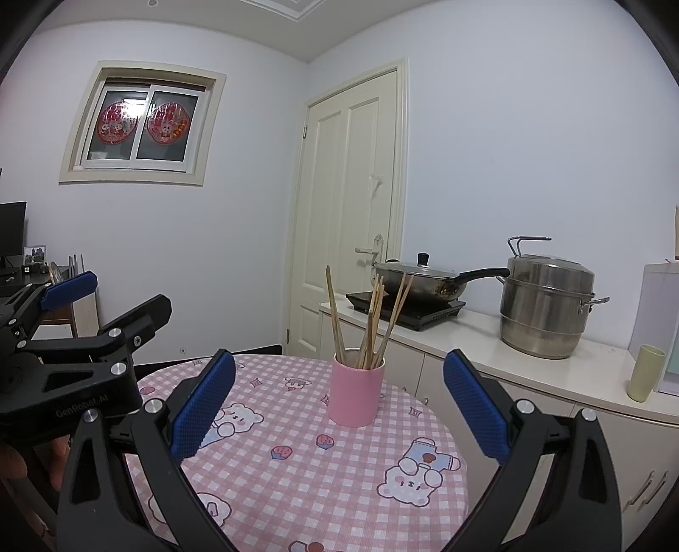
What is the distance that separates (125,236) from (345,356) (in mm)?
1542

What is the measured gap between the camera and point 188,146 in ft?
4.563

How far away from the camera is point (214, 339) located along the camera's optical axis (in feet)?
5.444

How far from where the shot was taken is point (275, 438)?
317mm

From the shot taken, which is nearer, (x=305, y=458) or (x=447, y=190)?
(x=305, y=458)

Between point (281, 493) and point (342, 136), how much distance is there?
167.2 centimetres

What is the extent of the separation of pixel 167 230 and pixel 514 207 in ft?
5.912

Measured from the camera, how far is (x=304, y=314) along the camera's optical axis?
1.786 meters

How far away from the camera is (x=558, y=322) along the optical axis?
1.450 feet

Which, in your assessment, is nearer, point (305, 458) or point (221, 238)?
point (305, 458)

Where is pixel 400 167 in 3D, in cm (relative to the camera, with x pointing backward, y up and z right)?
(-116.2, 52.4, 29.8)

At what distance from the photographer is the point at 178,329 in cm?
148.2

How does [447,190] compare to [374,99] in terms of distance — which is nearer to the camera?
[447,190]

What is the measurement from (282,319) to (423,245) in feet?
4.173

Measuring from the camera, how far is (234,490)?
0.684 feet

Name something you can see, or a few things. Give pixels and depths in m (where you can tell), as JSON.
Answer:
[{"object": "cream panelled door", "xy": [352, 212], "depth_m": 1.415}, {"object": "pale green cup", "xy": [645, 373]}, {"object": "small window", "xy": [140, 123]}, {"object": "stacked steel steamer pot", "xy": [548, 306], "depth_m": 0.466}, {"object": "lidded wok", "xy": [420, 283], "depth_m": 0.719}, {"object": "pink cup", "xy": [357, 393], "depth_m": 0.352}]

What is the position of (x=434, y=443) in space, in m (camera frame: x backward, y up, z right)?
(-0.320, -0.251, 0.146)

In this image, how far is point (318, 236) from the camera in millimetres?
1644
